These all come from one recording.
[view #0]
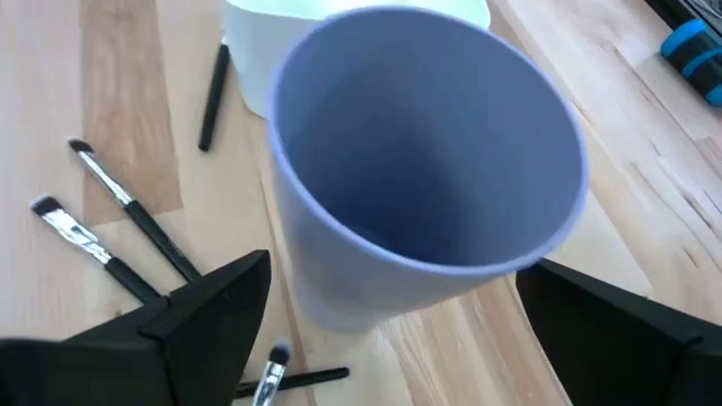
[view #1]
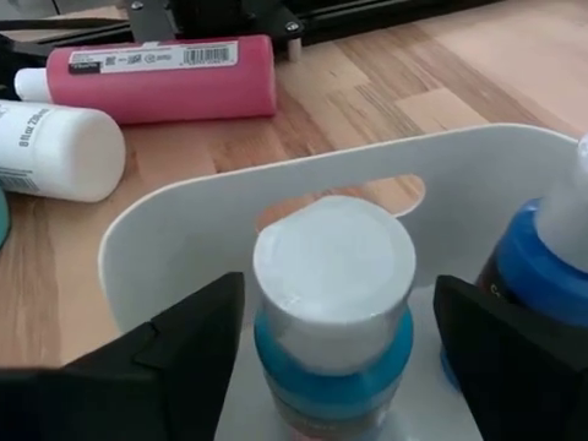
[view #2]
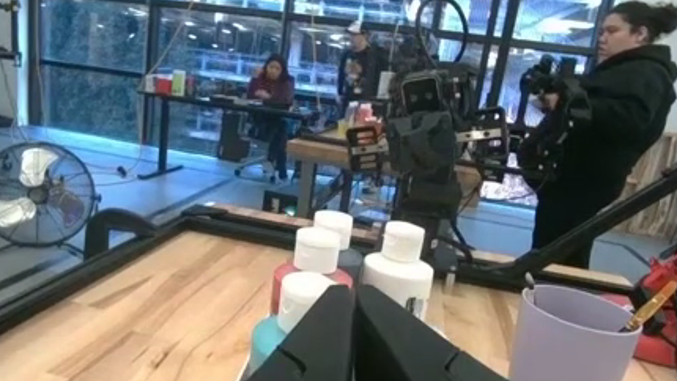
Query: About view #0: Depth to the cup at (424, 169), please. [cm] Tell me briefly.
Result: Roughly 13.6 centimeters.
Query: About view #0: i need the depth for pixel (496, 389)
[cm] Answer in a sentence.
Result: That's 18.4 centimeters.
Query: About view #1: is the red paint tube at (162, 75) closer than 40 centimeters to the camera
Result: Yes.
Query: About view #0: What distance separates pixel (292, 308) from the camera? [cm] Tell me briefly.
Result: Maybe 18.3 centimeters.
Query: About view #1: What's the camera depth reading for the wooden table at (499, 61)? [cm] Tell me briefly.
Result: About 30.4 centimeters.
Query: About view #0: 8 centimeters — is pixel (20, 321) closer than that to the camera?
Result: No.
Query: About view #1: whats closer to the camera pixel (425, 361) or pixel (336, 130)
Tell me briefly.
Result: Going with pixel (425, 361).
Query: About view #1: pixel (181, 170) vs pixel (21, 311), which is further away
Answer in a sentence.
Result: Pixel (181, 170) lies farther out.
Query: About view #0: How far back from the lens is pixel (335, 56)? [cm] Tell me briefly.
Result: 9.9 centimeters, roughly.
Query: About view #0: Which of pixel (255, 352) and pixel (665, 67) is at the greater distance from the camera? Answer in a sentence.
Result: Pixel (665, 67) is the more distant one.
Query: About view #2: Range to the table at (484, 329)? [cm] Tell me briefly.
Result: About 60.2 centimeters.
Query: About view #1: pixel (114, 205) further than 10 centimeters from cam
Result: Yes.
